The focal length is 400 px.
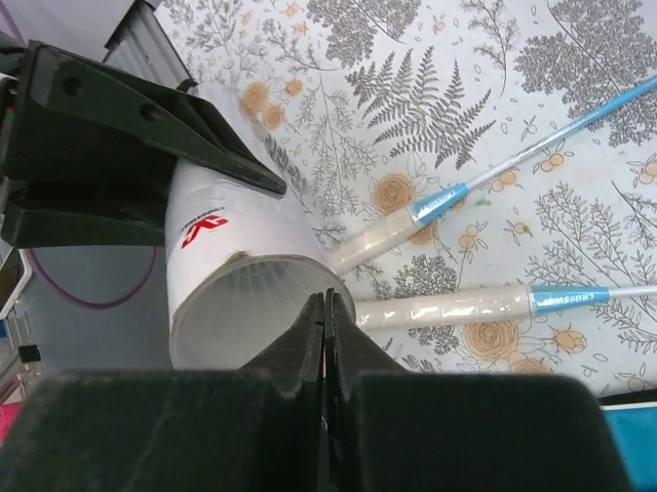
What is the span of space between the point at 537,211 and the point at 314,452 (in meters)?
0.303

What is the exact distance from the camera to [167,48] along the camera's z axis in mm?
560

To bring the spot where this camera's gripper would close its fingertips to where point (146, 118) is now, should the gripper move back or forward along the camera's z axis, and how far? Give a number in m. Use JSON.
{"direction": "forward", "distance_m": 0.043}

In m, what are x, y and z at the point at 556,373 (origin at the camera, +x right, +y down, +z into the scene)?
(0.169, 0.091, 0.295)

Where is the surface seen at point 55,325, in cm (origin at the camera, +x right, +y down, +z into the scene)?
(-44.2, 12.2, 64.7)

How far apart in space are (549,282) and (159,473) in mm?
328

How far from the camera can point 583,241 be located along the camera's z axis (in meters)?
0.295

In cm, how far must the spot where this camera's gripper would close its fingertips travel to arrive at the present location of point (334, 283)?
0.8

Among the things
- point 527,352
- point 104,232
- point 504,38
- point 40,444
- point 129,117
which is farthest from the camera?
point 504,38

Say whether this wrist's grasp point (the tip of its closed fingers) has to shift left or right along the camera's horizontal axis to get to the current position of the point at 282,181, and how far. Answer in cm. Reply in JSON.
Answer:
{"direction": "left", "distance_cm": 2.5}

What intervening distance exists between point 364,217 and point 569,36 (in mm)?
218

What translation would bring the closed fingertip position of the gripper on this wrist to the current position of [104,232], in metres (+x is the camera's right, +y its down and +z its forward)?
(-0.115, -0.029, 0.058)

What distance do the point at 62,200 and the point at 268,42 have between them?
35.1 centimetres

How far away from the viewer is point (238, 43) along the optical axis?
490mm

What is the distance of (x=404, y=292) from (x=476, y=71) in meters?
0.201

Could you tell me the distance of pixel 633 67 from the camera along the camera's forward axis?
0.289 metres

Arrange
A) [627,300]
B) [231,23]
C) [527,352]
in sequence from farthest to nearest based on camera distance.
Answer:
[231,23] > [527,352] > [627,300]

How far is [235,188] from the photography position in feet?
0.635

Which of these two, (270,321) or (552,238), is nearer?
(270,321)

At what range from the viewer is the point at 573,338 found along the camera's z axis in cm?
29.2

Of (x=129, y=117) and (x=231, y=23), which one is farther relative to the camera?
(x=231, y=23)

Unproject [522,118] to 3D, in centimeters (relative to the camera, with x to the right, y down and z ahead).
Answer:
(15.6, -10.7, 32.3)

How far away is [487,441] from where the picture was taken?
0.100ft

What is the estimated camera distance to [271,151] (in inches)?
17.66

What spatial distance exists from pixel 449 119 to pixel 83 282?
1.882 ft

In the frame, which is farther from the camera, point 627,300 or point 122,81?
point 627,300

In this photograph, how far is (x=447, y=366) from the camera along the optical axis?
335mm
